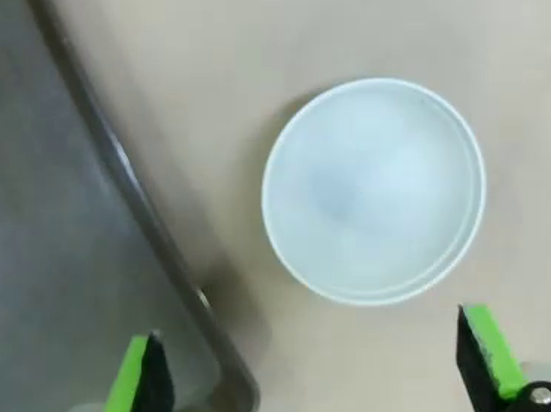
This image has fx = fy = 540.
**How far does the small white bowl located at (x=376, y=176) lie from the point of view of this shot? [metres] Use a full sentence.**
In this image, the depth of the small white bowl located at (x=376, y=176) is roughly 0.286 m.

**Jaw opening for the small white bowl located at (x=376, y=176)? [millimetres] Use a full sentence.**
The small white bowl located at (x=376, y=176) is approximately 120 mm in width.

